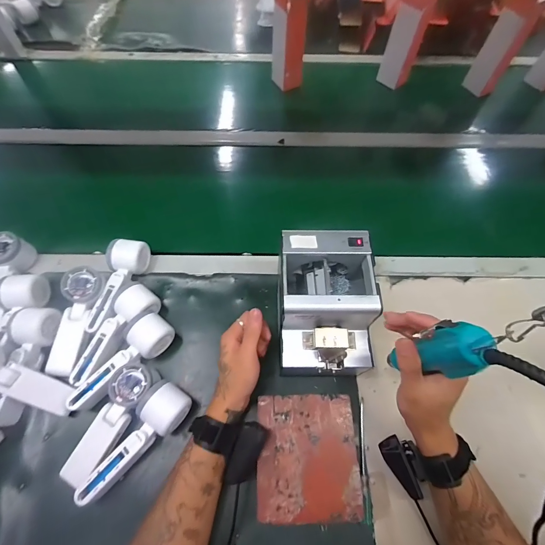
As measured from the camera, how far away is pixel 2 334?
0.463m

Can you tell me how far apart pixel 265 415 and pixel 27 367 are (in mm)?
351

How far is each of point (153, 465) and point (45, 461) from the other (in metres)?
0.142

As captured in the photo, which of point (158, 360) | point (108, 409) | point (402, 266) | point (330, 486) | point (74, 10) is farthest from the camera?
point (74, 10)

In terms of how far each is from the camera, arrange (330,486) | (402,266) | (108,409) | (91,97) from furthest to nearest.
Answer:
(91,97) > (402,266) > (108,409) > (330,486)

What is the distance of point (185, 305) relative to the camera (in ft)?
1.749

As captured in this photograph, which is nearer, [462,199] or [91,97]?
[91,97]

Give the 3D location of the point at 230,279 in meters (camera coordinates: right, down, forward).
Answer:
(-0.075, 0.012, 0.549)

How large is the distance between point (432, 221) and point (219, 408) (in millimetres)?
1200

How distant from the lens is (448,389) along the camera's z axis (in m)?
0.328

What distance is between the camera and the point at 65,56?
877 mm

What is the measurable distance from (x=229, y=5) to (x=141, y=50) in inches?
18.35

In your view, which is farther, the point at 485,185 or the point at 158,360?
the point at 485,185

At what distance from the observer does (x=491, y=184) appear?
112.2cm

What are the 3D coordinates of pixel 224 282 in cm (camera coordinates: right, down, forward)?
(-8.5, 1.7, 54.8)

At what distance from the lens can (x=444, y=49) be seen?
928 mm

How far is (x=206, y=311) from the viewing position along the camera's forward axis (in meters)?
0.528

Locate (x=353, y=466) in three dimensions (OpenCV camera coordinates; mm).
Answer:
(103, 248, 396)

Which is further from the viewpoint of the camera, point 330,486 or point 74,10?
point 74,10

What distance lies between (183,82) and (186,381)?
0.863 metres

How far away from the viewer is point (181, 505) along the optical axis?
1.164ft

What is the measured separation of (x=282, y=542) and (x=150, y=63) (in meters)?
1.103

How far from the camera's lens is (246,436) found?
384 mm
